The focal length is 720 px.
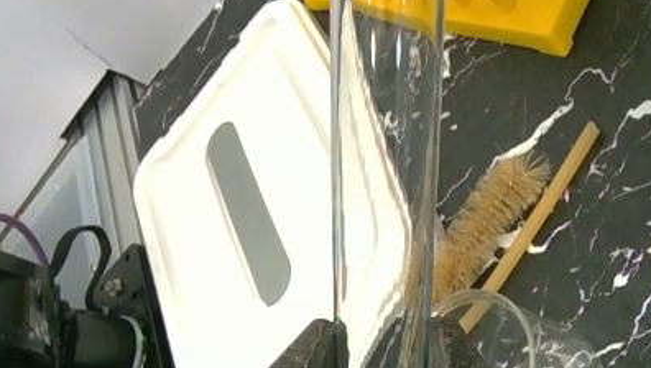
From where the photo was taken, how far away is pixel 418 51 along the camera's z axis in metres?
0.115

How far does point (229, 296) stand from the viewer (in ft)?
1.566

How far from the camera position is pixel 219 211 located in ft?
1.695

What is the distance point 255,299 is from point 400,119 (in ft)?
1.164

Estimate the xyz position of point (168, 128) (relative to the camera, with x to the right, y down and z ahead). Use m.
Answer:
(-0.132, -0.046, 0.639)

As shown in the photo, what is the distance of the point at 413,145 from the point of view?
0.117 metres

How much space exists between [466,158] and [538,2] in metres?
0.089

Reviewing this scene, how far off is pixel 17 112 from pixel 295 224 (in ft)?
1.388

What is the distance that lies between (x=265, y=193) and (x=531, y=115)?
194 millimetres

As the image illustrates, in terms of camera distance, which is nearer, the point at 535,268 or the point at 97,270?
the point at 535,268

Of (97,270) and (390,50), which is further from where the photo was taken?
(97,270)

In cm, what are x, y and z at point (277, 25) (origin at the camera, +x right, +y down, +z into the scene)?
(-3.4, -11.7, 55.0)

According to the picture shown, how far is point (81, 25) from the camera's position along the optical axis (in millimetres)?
709

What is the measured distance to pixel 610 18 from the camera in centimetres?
35.1

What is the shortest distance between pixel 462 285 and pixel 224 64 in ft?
0.995

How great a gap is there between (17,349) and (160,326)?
4.23 inches

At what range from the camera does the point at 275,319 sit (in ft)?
1.433

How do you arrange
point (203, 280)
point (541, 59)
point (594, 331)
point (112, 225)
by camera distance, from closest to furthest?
point (594, 331)
point (541, 59)
point (203, 280)
point (112, 225)

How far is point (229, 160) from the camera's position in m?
0.531

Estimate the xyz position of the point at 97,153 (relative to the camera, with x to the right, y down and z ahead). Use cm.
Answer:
(-21.8, -2.8, 73.1)

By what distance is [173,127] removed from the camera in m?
0.599

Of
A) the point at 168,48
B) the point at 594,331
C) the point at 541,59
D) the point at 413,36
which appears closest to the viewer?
the point at 413,36

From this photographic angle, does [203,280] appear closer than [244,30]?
Yes
